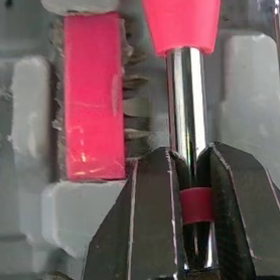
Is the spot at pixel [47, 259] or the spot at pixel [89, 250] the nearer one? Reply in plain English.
The spot at pixel [89, 250] sits closer.
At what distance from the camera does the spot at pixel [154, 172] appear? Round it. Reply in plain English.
About 8 centimeters from the camera.
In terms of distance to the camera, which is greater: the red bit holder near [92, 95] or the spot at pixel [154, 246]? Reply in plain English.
the red bit holder near [92, 95]
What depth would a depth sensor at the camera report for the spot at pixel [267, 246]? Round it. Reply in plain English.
I'd estimate 6 centimeters.
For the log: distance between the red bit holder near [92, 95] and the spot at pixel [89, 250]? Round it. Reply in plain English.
Roughly 5 centimeters.
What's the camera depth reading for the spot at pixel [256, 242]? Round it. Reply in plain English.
Estimated at 6 centimeters.
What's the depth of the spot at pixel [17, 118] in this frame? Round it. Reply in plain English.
Somewhere near 11 centimeters.
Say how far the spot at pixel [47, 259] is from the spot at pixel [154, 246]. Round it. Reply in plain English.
Somewhere around 6 centimeters.
